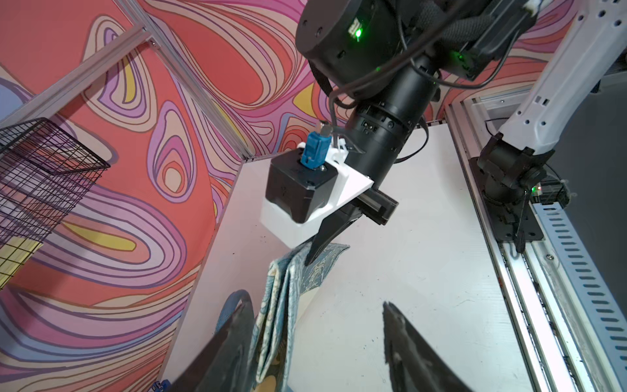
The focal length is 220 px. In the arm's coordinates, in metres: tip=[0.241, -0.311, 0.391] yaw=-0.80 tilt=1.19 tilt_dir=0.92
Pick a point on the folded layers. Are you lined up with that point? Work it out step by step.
Folded layers: at (281, 299)
Going straight down, the gripper lands at: (393, 368)
Error right in the image ≈ -0.040 m
Error up in the image ≈ 0.022 m
Image right, in the arm's axes = (cos(yaw), sin(yaw)) = (cos(-0.80), sin(-0.80)) = (0.697, -0.717)
Image up, in the arm's axes = (-sin(yaw), cos(yaw)) = (0.717, 0.697)
Move = error right · image right + error up · image up = -0.040 · (0.697, -0.717) + 0.022 · (0.717, 0.697) = (-0.012, 0.044) m
New position = tip + move = (0.241, -0.311) + (-0.012, 0.044) = (0.229, -0.267) m
Distance to move = √((-0.012)² + 0.044²) = 0.046 m
Lined up (within 0.02 m)? 0.046 ≥ 0.02, so no
